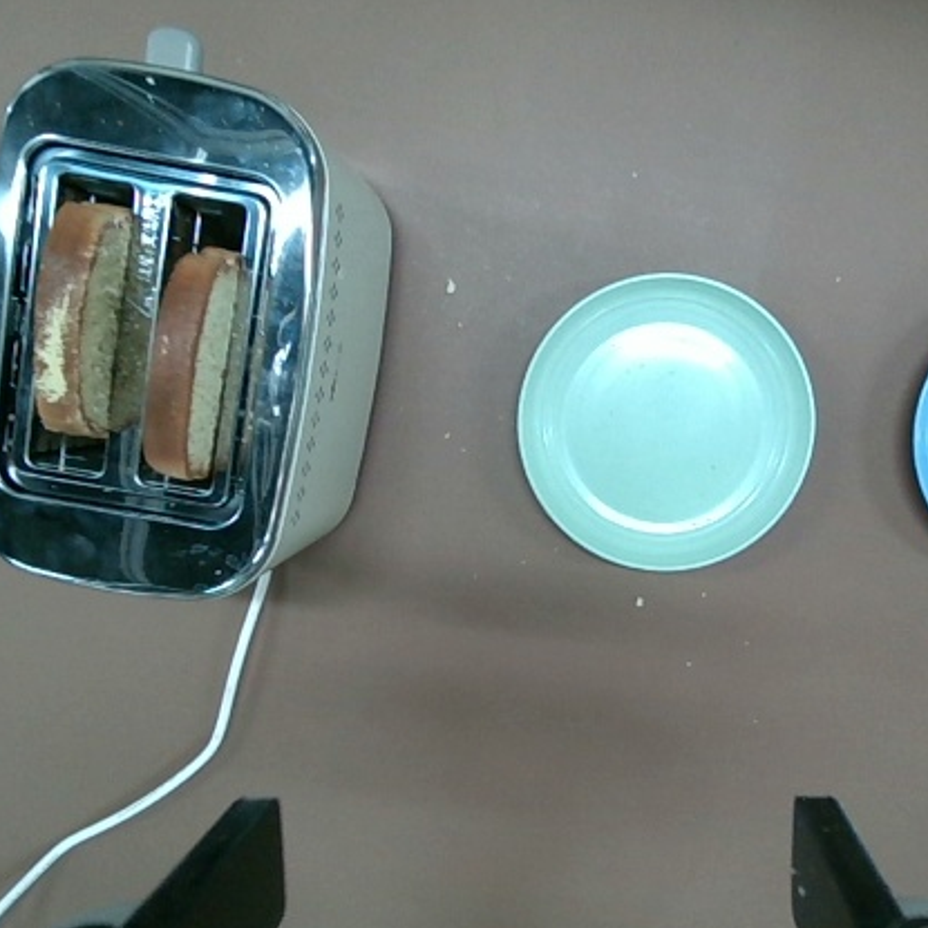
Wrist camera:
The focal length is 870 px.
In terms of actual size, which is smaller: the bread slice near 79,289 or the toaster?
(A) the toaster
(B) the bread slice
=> B
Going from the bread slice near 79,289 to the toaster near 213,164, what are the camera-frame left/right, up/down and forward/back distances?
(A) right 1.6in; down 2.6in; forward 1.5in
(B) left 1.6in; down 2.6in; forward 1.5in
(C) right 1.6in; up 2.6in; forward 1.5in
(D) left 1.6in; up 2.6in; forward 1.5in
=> C
